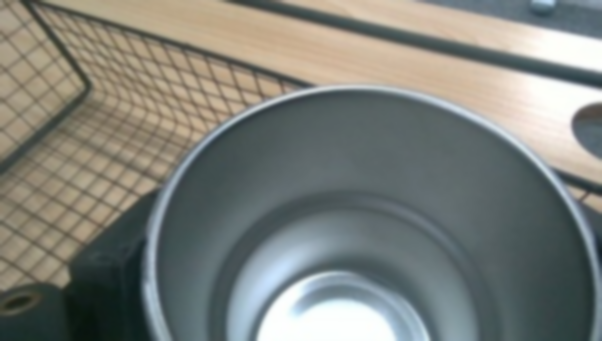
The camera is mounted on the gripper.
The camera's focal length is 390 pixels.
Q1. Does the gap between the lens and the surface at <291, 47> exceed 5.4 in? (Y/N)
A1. Y

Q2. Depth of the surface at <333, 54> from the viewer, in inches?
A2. That's 11 in.

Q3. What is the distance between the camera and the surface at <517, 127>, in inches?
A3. It's roughly 9 in from the lens.

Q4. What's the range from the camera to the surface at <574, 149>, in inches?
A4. I'd say 8 in.

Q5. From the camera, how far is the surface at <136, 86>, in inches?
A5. The camera is 11 in from the surface at <136, 86>.

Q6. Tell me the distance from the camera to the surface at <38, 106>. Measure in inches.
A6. Approximately 11 in.

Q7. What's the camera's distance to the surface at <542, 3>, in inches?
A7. About 48 in from the camera.

